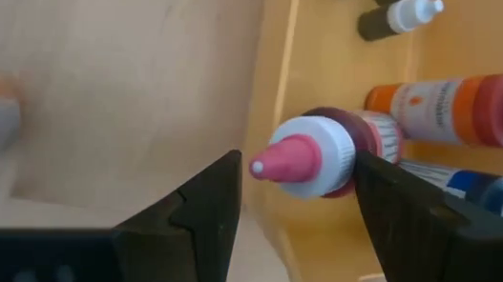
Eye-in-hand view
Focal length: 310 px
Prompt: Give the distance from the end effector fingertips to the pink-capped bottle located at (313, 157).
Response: 18 millimetres

